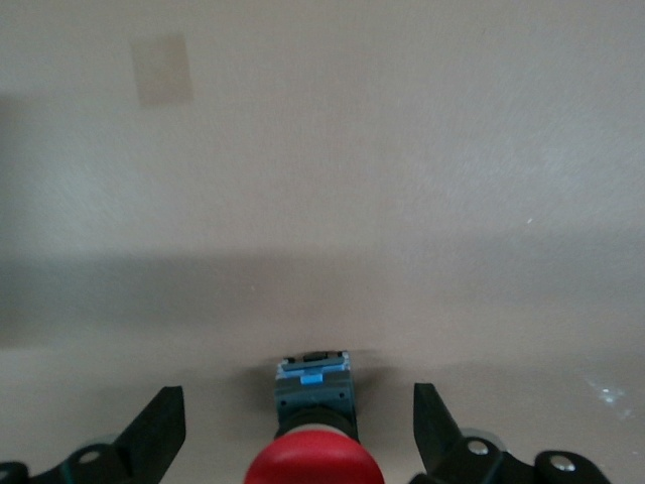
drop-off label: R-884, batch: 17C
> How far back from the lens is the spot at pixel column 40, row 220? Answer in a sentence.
The depth is 166 millimetres.
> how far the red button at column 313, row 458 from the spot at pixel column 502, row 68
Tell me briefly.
Estimated: 165 millimetres.
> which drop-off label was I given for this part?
R-884
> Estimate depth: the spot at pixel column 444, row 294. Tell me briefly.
About 169 millimetres.
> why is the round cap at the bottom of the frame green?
The round cap is red, not green.
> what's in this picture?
A red mushroom-style button with a blue and dark grey block behind it sits between two black gripper fingers, against a plain pale surface.
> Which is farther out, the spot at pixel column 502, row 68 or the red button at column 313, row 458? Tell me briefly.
Looks like the spot at pixel column 502, row 68.
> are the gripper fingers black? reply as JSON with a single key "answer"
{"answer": "yes"}
